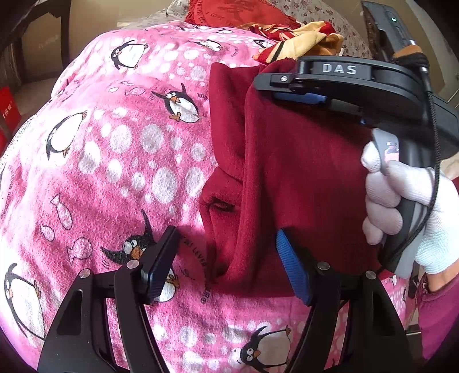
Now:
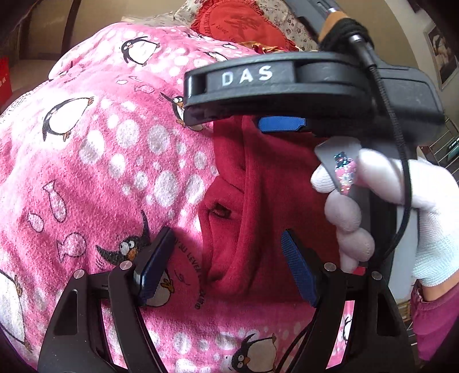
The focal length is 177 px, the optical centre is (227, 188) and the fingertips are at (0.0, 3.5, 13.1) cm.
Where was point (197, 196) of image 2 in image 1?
[198, 189]
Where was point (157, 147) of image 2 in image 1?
[151, 146]
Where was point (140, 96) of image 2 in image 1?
[131, 99]
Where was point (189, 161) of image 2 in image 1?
[186, 154]
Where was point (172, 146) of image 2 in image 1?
[167, 142]
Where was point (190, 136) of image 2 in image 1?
[185, 129]
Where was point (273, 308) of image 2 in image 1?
[285, 300]
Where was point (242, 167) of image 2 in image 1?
[242, 156]
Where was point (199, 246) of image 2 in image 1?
[204, 240]
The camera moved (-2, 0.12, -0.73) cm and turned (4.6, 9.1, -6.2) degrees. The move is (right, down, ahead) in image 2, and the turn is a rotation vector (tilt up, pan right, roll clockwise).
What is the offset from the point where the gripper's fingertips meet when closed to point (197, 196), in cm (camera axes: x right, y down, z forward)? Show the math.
In image 1: (198, 189)
Lens distortion: small
With the camera's turn undone = (198, 189) rotated by (-4.6, -9.1, 6.2) degrees = (167, 199)
Shift in x = 167 - 197 = -30 px
Pixels from centre = 167 - 227 = -60 px
Depth = (focal length · move right - pixels from centre · move ahead) / shift = (177 · (-2) - (-60) · (-0.73)) / (-30) = (-354 - 43.8) / (-30) = -397.8 / (-30) = 13.3 cm
Right of the camera = (x - centre x) · depth / focal length = (197 - 227) · 13.3 / 177 = -2.3 cm
Down from the camera = (y - centre y) · depth / focal length = (196 - 188) · 13.3 / 177 = 0.6 cm
Offset = (right, down, depth) - fingertips = (-2.3, 0.6, 13.3) - (0.0, 3.5, 13.1) = (-2.3, -2.9, 0.2) cm
Would the fingertips close on that exact spot? no
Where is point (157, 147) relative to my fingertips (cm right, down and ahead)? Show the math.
In image 1: (151, 146)
Lens distortion: small
With the camera's turn undone = (151, 146) rotated by (-4.6, -9.1, 6.2) degrees = (122, 148)
Shift in x = 122 - 157 = -35 px
Pixels from centre = 122 - 227 = -105 px
Depth = (focal length · move right - pixels from centre · move ahead) / shift = (177 · (-2) - (-105) · (-0.73)) / (-35) = (-354 - 76.65) / (-35) = -430.65 / (-35) = 12.3 cm
Right of the camera ≈ -5.2 cm
Down from the camera ≈ -3.0 cm
Offset = (right, down, depth) - fingertips = (-5.2, -3.0, 12.3) - (0.0, 3.5, 13.1) = (-5.2, -6.5, -0.8) cm
Would the fingertips close on that exact spot? no
